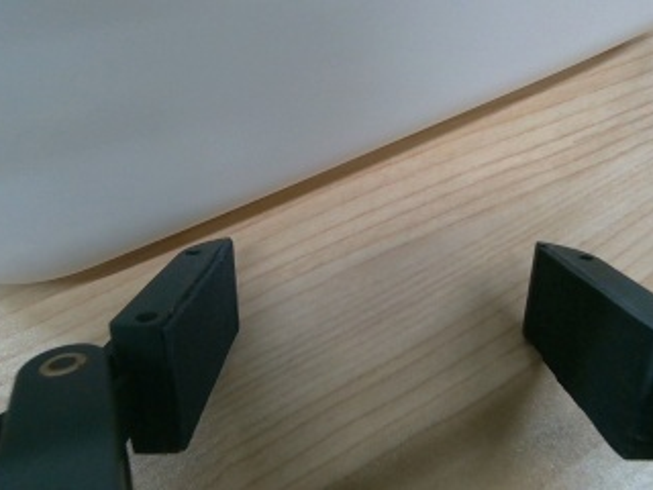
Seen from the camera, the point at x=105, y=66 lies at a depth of 67 mm.
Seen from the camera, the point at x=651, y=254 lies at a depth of 114 mm.
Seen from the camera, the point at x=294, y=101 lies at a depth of 91 mm.
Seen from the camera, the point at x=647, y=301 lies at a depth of 66 mm.
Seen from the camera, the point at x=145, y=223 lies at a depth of 100 mm.
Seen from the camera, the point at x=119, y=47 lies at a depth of 66 mm.
